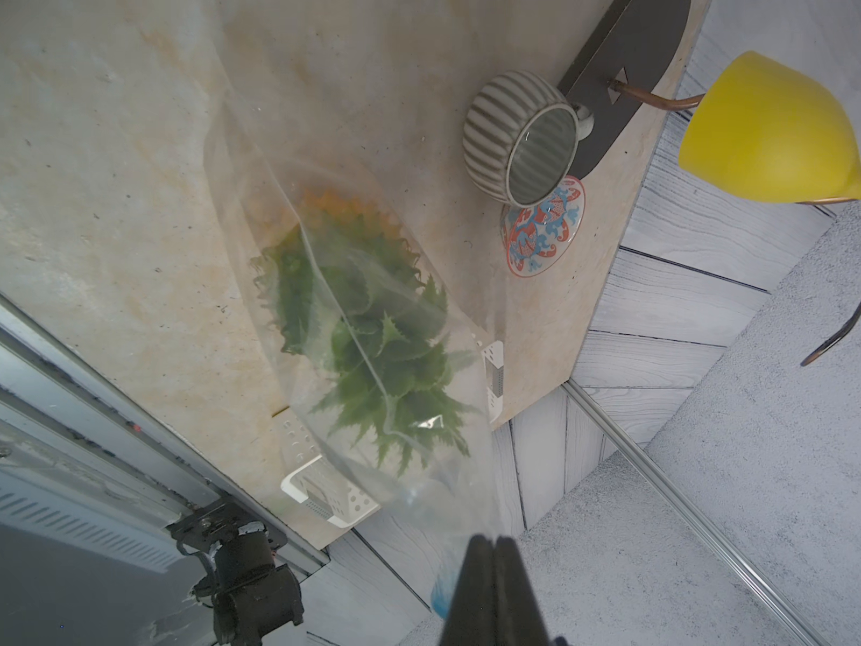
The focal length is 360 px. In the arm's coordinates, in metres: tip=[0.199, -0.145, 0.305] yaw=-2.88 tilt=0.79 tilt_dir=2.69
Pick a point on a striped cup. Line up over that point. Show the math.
Striped cup: at (507, 140)
Where the gripper would land: (204, 114)
Gap right in the picture ≈ 0.190 m
Gap up in the picture ≈ -0.044 m
Picture right, in the arm's axes = (cos(yaw), sin(yaw)) = (cos(-2.88), sin(-2.88)) = (-0.966, -0.259)
Picture up, in the arm's axes = (-sin(yaw), cos(yaw)) = (0.259, -0.966)
Move = gap right × picture right + gap up × picture up = 0.190 × (-0.966, -0.259) + (-0.044) × (0.259, -0.966) = (-0.195, -0.007) m
New position = tip + move = (0.199, -0.145) + (-0.195, -0.007) = (0.004, -0.152) m
Length of the move = √((-0.195)² + (-0.007)²) = 0.195 m
Lined up to begin with (within 0.02 m)? 0.195 ≥ 0.02, so no
